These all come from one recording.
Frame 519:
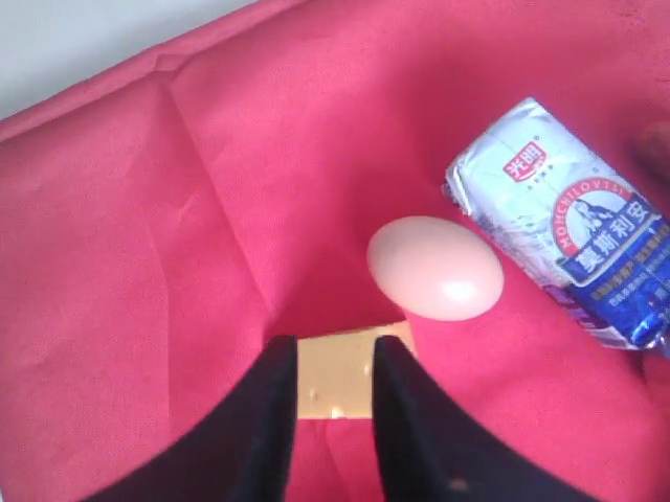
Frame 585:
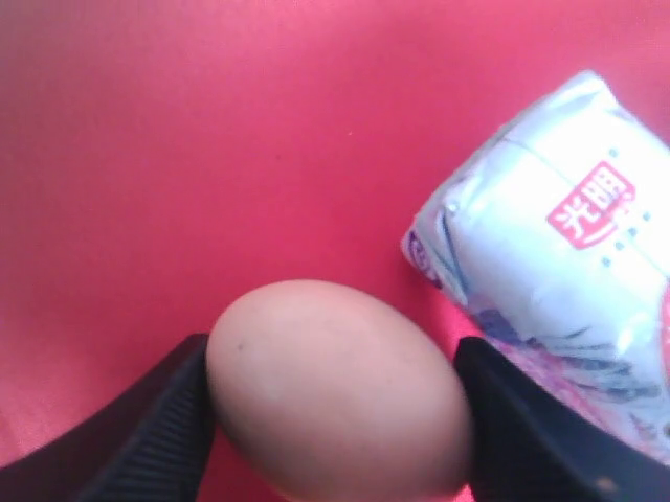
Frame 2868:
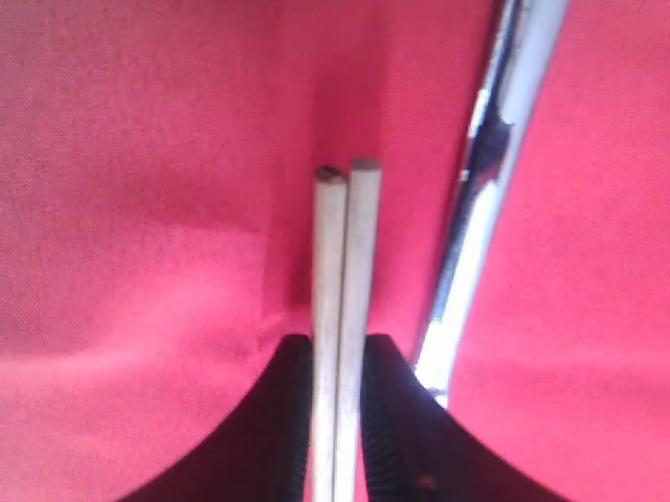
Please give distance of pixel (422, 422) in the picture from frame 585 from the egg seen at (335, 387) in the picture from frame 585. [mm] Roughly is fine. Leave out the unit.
16

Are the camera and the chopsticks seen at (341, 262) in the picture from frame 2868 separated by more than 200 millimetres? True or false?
false

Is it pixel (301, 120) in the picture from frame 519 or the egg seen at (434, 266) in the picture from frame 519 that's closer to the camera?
egg seen at (434, 266) in the picture from frame 519

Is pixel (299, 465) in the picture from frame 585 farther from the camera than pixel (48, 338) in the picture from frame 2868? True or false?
false

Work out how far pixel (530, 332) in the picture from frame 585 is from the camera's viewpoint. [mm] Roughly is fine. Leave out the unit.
100

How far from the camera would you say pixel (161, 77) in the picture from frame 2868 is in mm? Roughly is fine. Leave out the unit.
100

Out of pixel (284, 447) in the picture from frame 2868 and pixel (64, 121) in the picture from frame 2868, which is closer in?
pixel (284, 447) in the picture from frame 2868

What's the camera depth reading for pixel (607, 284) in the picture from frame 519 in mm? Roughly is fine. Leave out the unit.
197

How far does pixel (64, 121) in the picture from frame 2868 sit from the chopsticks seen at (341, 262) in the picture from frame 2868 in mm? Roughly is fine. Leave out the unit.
62

